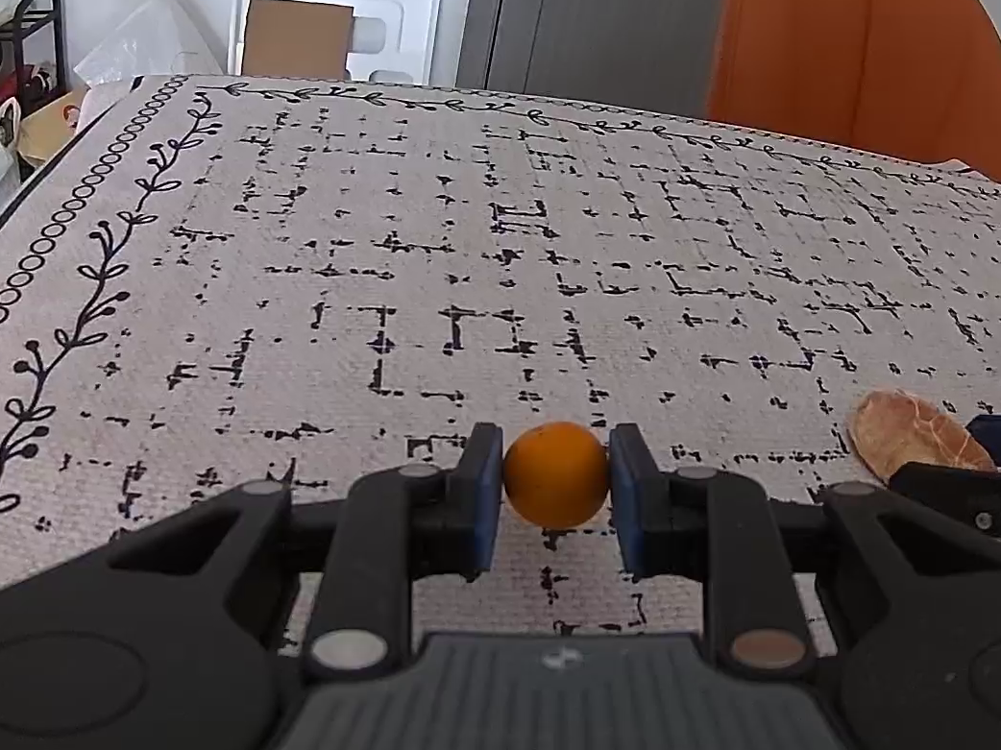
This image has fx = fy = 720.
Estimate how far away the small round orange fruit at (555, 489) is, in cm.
14.3
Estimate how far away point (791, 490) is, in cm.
20.8
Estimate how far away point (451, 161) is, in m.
0.340
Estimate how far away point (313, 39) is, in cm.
144.9
